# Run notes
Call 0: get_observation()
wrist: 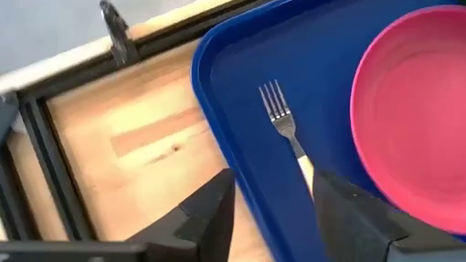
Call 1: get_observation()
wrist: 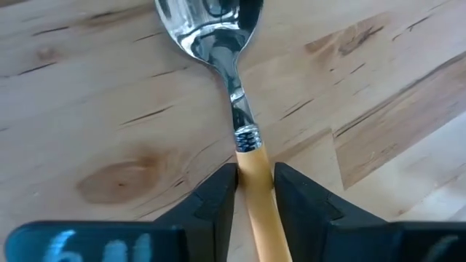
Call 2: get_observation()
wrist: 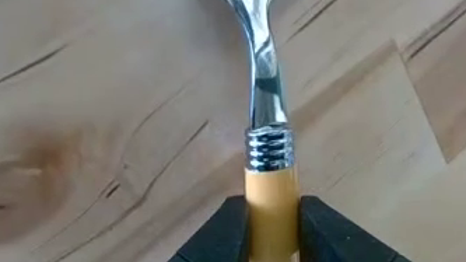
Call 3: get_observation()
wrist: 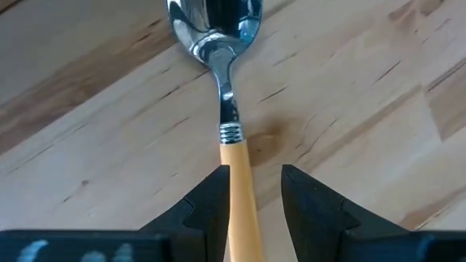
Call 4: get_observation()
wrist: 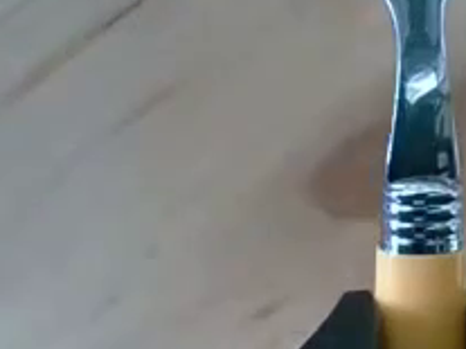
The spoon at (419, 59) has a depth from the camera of 9.5 centimetres.
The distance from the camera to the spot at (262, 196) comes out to 13.3 centimetres.
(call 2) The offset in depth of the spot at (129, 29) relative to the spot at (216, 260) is 2.6 centimetres.
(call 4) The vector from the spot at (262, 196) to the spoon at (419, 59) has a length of 4.7 centimetres.
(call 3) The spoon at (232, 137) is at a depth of 12.8 centimetres.
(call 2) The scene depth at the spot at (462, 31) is 13.1 centimetres.
